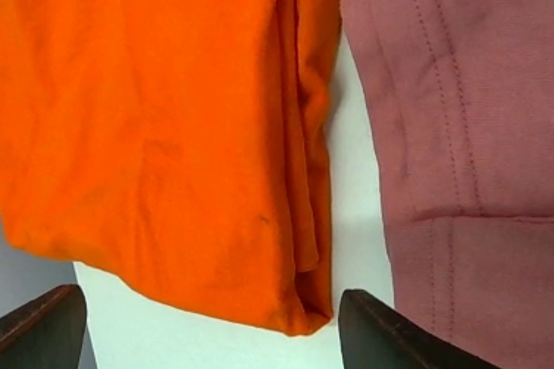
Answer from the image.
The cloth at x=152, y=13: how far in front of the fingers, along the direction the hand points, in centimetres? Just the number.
14.4
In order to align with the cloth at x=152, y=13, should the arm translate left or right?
left
